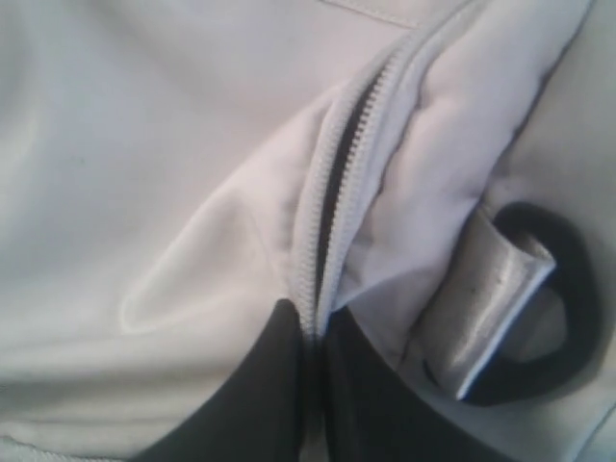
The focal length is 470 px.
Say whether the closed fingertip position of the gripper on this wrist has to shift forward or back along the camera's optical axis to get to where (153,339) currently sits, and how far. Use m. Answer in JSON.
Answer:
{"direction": "forward", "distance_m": 0.076}

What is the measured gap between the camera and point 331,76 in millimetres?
215

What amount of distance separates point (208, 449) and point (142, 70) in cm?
21.4

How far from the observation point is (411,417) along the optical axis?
70 mm

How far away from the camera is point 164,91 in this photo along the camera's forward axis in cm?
23.7

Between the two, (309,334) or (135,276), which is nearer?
(309,334)

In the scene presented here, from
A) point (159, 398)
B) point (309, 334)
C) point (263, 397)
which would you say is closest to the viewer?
point (263, 397)

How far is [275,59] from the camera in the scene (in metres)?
0.22

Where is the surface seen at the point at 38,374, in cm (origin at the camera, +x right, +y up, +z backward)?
(-11.4, -7.0, -20.3)

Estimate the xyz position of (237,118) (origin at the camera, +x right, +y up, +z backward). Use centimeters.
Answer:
(-3.4, 4.4, -23.0)

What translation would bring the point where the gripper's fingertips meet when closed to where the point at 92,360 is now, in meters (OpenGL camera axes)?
(-0.091, -0.029, -0.080)

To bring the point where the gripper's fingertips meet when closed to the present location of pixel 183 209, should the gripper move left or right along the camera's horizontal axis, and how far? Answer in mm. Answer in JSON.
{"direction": "left", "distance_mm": 61}

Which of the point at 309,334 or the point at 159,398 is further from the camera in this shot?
the point at 159,398

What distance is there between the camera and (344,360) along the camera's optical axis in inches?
3.44

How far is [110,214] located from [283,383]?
0.18m

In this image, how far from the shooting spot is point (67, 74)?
235 millimetres

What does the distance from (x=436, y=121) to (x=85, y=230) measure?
177mm

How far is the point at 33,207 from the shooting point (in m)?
0.23

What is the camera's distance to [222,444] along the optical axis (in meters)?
0.06

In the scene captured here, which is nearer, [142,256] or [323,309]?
[323,309]

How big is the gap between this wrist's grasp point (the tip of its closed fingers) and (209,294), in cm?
8.9

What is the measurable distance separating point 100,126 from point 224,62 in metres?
0.07

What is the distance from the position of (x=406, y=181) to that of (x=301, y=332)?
5.3 centimetres

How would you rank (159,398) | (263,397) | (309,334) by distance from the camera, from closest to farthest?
(263,397)
(309,334)
(159,398)

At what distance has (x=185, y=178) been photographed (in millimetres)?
229

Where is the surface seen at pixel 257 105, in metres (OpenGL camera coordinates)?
(-0.024, 0.050, -0.227)

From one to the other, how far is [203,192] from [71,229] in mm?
66
